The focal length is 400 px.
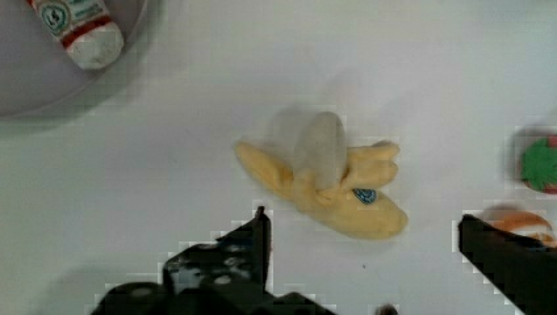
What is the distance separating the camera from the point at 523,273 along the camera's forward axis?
12.7cm

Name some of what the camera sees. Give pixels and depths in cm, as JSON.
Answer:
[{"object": "banana", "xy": [329, 183], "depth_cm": 27.7}]

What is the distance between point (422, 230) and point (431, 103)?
0.317 ft

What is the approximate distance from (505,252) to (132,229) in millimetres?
257

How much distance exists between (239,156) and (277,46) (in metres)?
0.092

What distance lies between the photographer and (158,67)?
1.048 ft

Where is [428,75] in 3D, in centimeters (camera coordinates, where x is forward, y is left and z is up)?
(31.4, -11.3, 6.0)

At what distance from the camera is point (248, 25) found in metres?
0.320

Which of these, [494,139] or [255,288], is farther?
[494,139]

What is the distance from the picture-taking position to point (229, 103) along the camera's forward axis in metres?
0.318

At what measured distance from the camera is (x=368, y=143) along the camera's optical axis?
0.310 m

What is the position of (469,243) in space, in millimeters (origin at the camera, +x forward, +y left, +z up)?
(153, -70, -34)

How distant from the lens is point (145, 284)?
0.319 ft

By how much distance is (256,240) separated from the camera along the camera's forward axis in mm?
127

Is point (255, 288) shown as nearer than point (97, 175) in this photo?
Yes

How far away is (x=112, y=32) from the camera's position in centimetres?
28.6

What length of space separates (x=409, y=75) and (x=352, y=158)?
0.274 ft
